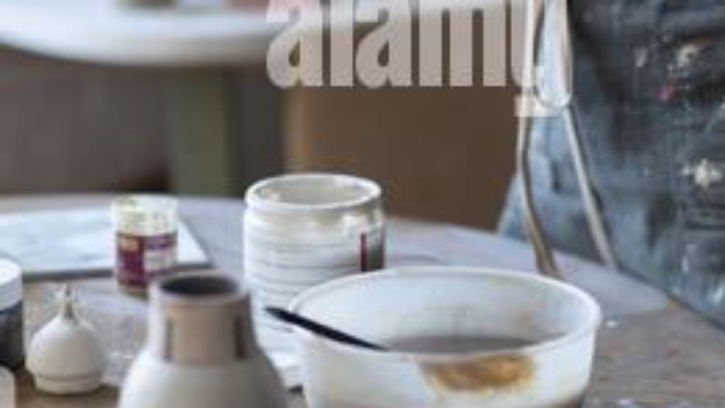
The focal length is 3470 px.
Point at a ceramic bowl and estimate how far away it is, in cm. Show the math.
Position in the image: (448, 384)
Endpoints: (301, 373), (590, 364)
Apparent span = sqrt((590 - 301)^2 + (373 - 364)^2) = 289 px
Real span ≈ 16.8 cm
Depth = focal length * real span / apparent span = 3470 * 16.8 / 289 = 201.7 cm
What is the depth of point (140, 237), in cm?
238.7
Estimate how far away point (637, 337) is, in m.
2.28
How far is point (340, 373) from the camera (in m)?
2.02
